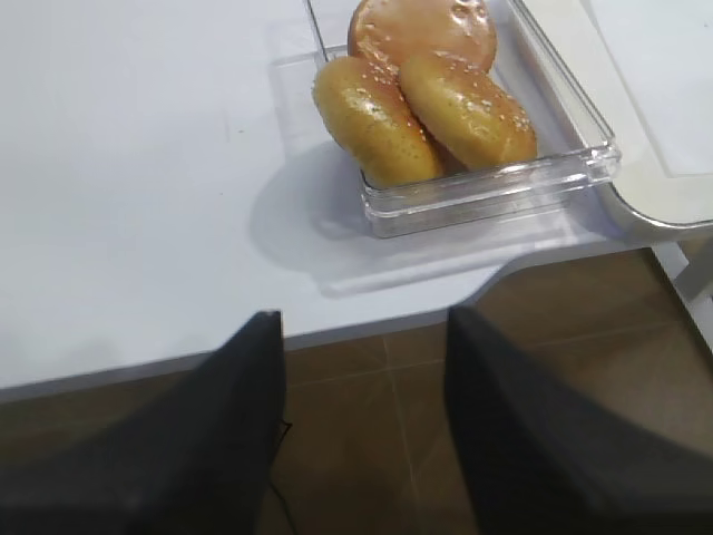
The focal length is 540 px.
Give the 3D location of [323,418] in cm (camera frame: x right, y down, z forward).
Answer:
(-6.5, 33.6, 104.4)

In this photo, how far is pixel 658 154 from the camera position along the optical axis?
1.116 ft

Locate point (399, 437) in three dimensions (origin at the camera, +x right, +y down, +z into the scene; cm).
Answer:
(7.8, 36.4, 102.1)

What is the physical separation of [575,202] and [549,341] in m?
0.859

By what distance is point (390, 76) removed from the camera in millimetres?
296

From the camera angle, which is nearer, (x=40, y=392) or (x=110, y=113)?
(x=40, y=392)

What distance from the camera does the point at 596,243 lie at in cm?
31.0

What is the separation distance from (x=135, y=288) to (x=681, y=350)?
1.111m

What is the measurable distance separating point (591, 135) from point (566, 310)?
897 millimetres

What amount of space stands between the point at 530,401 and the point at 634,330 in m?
1.177

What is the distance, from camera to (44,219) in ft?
1.062

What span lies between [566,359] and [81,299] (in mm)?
989

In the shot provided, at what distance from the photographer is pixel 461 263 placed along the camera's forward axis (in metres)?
0.301

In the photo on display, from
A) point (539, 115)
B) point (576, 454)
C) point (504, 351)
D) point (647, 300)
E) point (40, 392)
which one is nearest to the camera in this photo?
point (576, 454)

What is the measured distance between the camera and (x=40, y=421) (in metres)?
1.040

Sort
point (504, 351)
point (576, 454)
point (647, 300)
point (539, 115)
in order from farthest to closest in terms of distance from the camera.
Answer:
point (647, 300) → point (539, 115) → point (504, 351) → point (576, 454)

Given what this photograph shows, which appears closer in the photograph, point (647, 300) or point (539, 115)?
point (539, 115)

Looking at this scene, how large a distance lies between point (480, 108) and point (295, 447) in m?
0.887

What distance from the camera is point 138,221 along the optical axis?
0.320m

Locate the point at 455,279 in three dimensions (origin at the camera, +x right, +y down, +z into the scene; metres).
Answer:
(0.053, 0.020, 0.295)

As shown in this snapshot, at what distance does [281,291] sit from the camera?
11.57 inches

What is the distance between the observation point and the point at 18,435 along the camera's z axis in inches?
40.38
